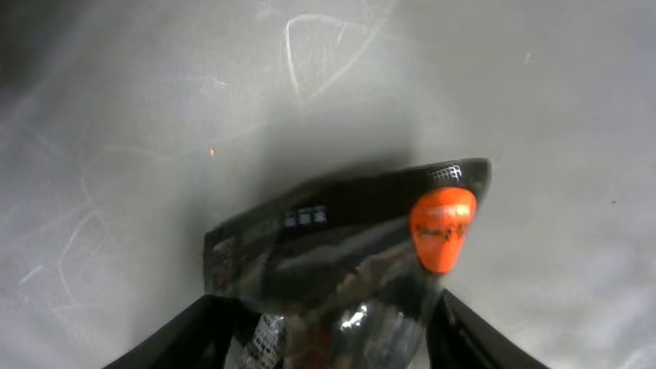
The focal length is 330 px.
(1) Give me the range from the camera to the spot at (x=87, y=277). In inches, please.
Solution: 3.6 inches
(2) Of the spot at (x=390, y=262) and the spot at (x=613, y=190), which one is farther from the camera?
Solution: the spot at (x=613, y=190)
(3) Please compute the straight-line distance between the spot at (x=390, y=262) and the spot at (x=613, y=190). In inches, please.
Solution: 3.4 inches
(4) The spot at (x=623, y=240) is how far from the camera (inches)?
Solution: 4.5 inches
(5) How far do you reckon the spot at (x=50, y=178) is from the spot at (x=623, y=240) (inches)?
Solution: 7.0 inches
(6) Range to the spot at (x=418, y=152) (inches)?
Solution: 3.9 inches
